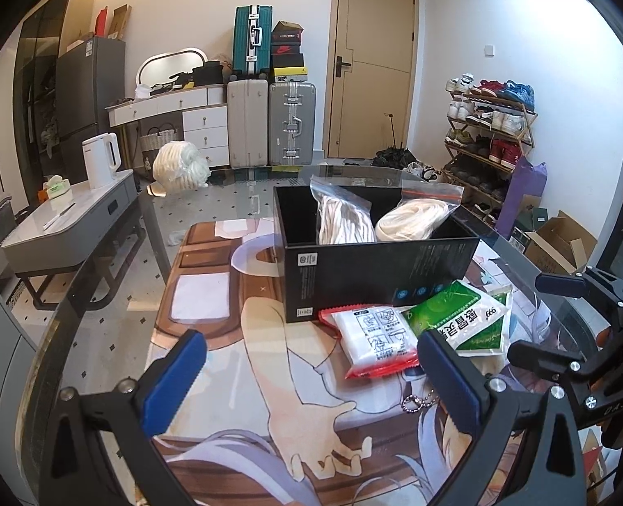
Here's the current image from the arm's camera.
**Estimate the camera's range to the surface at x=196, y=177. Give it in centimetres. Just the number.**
44.3

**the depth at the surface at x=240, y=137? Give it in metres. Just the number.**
1.697

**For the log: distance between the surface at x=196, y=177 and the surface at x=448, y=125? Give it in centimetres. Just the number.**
224.2

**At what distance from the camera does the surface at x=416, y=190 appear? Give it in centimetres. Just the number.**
27.0

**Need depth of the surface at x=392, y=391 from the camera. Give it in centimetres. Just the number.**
15.3

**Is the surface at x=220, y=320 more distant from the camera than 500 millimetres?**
No

